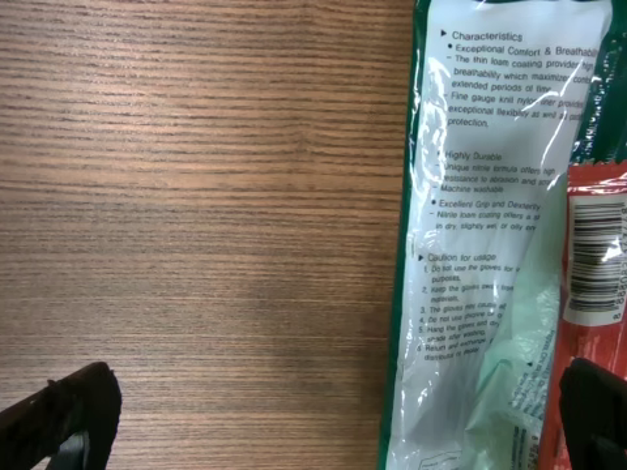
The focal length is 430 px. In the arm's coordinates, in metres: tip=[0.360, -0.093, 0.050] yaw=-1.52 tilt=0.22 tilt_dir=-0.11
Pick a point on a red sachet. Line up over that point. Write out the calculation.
Red sachet: pixel (622, 226)
Spot straight below the gripper: (332, 292)
Error right in the image ~ 0.066 m
Error up in the image ~ 0.035 m
Image right, in the arm's axes = (cos(yaw), sin(yaw)) = (cos(-1.52), sin(-1.52)) = (0.051, -0.999)
Image up, in the arm's axes = (-sin(yaw), cos(yaw)) = (0.999, 0.051)
Move = error right * image right + error up * image up = 0.066 * (0.051, -0.999) + 0.035 * (0.999, 0.051) = (0.038, -0.064) m
Target = tip + move = (0.360, -0.093) + (0.038, -0.064) = (0.398, -0.157) m
Length of the move = sqrt(0.038**2 + (-0.064)**2) = 0.074 m
Already lined up (within 0.02 m)? 0.074 >= 0.02, so no
